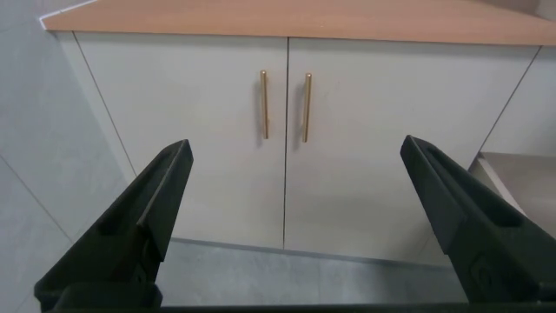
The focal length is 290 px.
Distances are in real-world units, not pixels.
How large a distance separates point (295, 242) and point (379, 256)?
257 mm

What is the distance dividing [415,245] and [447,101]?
46.6 centimetres

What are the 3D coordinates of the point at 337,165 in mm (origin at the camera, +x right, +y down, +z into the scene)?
(133, 9, 630)

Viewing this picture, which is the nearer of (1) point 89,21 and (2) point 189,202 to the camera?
(1) point 89,21

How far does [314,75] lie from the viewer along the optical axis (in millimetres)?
495

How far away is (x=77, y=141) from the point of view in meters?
0.553

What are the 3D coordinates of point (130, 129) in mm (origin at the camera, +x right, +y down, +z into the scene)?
(-316, -68, 607)

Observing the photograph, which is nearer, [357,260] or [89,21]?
[89,21]

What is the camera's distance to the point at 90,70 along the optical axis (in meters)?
0.524

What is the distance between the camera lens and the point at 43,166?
490 millimetres

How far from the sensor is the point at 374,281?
2.952 ft

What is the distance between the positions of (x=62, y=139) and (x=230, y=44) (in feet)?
1.182

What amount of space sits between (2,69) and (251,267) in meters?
0.775

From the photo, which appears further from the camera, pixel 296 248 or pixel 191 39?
pixel 296 248

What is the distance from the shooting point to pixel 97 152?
606 millimetres

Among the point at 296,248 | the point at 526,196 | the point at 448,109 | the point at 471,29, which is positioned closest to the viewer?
the point at 471,29

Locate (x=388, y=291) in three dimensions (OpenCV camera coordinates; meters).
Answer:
(0.345, 0.404, 0.876)

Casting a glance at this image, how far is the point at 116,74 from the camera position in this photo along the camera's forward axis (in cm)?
52.4

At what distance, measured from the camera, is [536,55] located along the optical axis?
0.442 meters

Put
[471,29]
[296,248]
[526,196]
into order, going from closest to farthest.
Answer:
1. [471,29]
2. [526,196]
3. [296,248]

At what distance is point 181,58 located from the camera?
0.493 meters

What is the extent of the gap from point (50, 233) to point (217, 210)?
356mm

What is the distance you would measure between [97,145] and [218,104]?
0.287m
